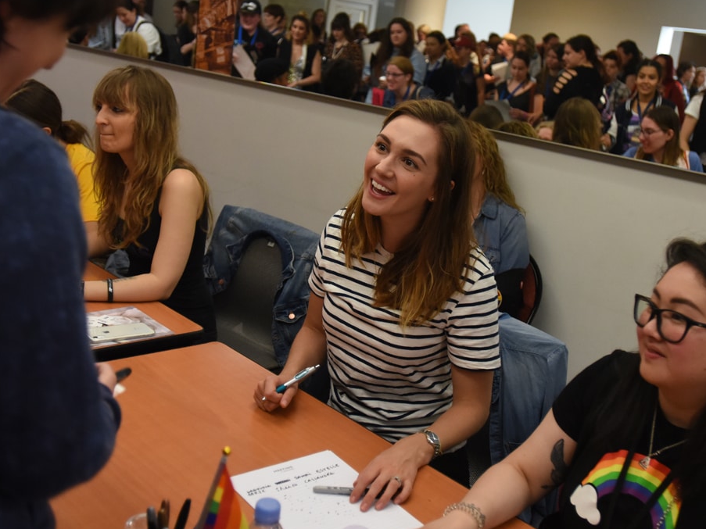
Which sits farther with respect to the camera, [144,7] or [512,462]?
[144,7]

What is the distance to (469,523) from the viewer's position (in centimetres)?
126

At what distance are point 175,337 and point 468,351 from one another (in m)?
0.78

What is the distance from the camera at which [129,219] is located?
248 cm

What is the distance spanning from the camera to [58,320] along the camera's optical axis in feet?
2.09

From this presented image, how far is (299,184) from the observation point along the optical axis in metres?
4.07

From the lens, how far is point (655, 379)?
132cm

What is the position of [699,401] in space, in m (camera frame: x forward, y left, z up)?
(1.34, -0.60, -0.24)

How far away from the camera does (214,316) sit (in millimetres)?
2625

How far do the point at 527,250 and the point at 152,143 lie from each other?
4.90 feet

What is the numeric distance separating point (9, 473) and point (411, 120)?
4.41 ft

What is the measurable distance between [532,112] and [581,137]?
76 centimetres

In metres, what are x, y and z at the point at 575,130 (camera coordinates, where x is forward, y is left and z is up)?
(3.09, -0.89, 0.54)

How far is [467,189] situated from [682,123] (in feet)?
5.01

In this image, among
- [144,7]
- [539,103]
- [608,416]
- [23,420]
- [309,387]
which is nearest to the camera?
[23,420]

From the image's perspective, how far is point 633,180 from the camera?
2.82 metres

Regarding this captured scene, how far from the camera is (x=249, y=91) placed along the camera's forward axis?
4.38m

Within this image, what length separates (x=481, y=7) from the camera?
485 cm

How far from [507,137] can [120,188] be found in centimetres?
157

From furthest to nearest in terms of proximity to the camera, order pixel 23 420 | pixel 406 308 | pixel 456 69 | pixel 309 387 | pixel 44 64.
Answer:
1. pixel 456 69
2. pixel 309 387
3. pixel 406 308
4. pixel 44 64
5. pixel 23 420

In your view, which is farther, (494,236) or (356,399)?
(494,236)

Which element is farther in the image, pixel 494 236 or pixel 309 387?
pixel 494 236

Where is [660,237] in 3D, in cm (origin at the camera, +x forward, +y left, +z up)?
(275, -110, 9)
